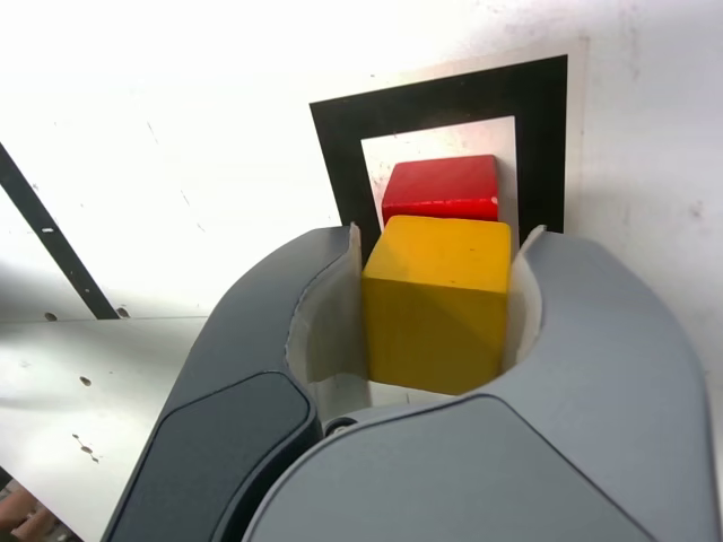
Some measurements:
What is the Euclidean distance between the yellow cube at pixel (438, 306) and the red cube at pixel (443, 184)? 6.1 cm
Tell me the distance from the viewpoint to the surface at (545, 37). 15.0 cm
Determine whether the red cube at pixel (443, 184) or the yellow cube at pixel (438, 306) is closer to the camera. the yellow cube
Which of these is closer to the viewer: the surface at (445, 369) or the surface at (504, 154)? the surface at (445, 369)
